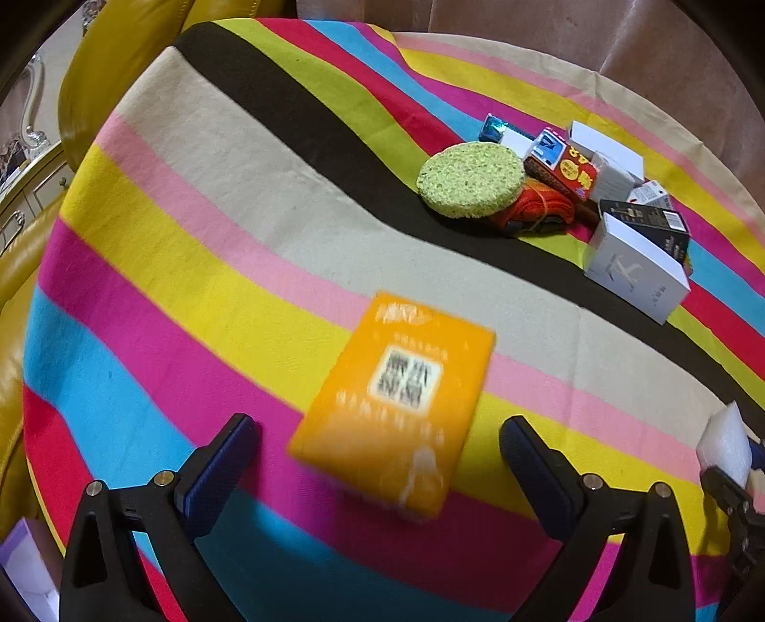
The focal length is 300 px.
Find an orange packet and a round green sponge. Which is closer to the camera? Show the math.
Orange packet: at (386, 426), depth ≈ 8.8 cm
Round green sponge: at (474, 180), depth ≈ 16.6 cm
Comparison: 8.8 < 16.6
Closer: orange packet
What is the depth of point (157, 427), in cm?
10.3
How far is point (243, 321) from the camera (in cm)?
13.6
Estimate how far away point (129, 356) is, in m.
0.117
